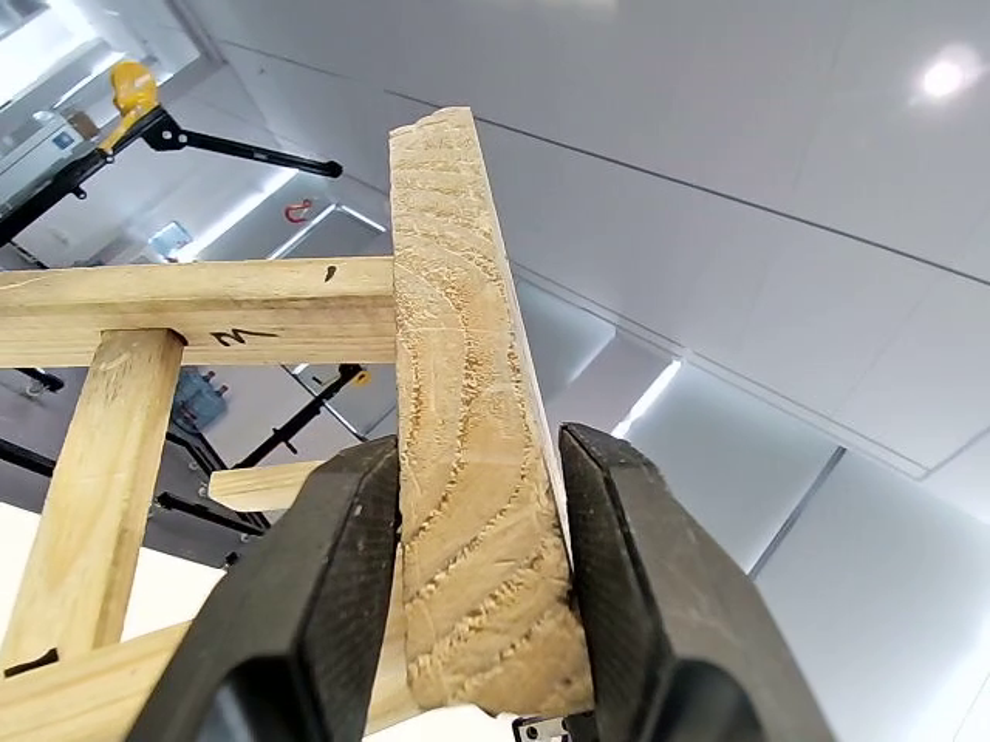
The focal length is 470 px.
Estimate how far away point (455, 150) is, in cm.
13.9
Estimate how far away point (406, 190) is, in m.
0.132
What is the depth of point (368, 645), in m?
0.070
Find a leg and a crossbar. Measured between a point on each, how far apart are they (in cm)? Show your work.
Leg: pixel (187, 309), depth ≈ 15.5 cm
Crossbar: pixel (93, 481), depth ≈ 14.0 cm
Offset across the image ≈ 5.7 cm
Depth offset = 15.5 - 14.0 = 1.5 cm
Straight-line distance = √(offset across the image² + depth offset²) = √(5.7² + 1.5²) = 5.9 cm
